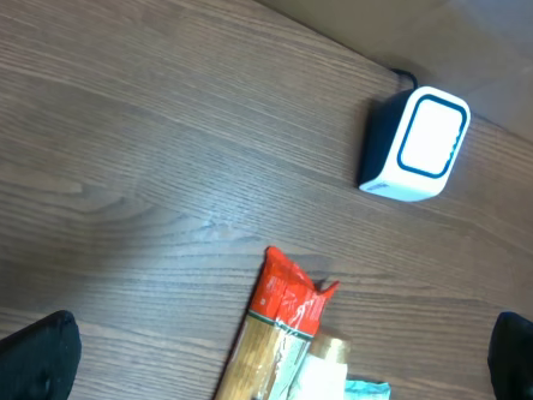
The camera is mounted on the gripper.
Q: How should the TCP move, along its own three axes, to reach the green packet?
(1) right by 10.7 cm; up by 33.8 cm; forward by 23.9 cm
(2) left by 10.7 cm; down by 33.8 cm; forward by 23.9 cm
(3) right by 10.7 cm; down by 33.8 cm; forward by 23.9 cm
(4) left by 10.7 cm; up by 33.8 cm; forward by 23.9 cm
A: 3
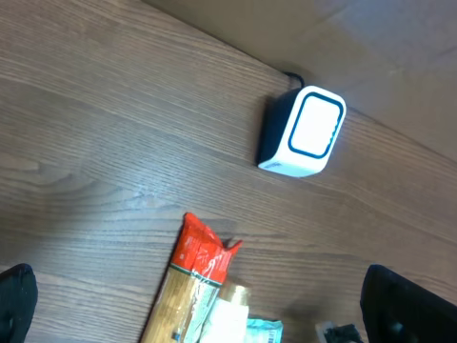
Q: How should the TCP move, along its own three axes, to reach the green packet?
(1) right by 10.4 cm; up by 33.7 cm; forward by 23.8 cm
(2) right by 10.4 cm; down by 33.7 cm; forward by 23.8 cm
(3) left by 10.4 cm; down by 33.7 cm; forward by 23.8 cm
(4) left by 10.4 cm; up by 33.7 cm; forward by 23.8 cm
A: 2
